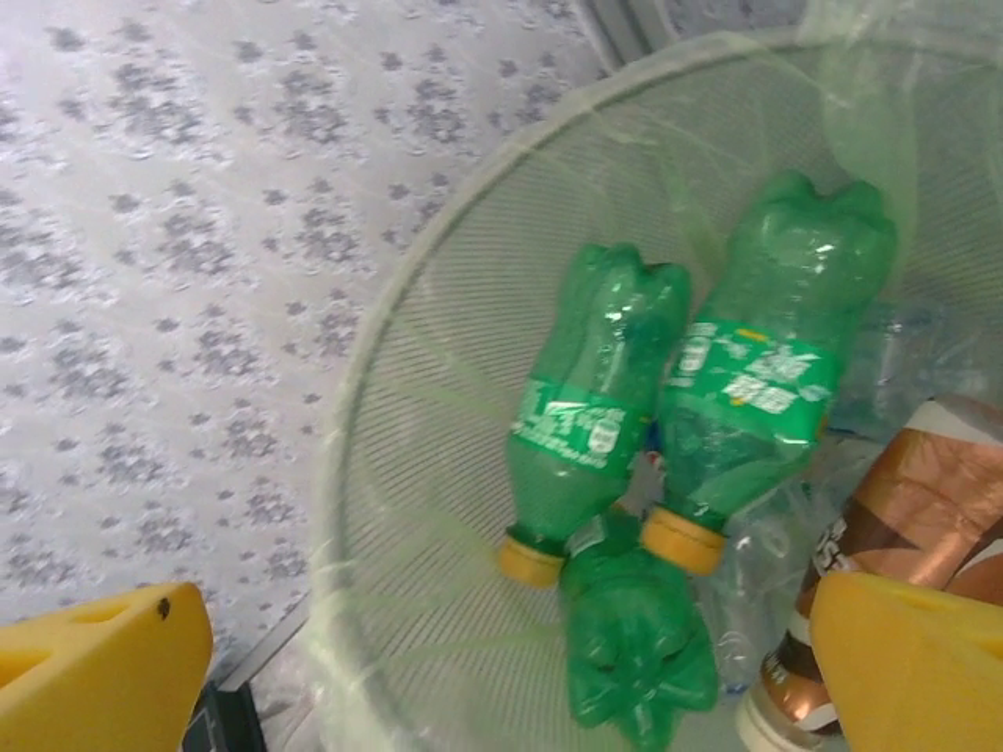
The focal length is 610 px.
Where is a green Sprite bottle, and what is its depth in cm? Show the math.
Pixel: (638, 643)
Edge pixels: (567, 635), (702, 624)
Apparent size = sqrt((702 - 567)**2 + (635 - 624)**2) = 135 px
Real size ~ 5.2 cm
Depth = focal length * real size / apparent size = 610 * 5.2 / 135 = 23.5 cm
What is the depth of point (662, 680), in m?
0.22
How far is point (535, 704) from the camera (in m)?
0.23
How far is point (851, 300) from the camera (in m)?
0.23
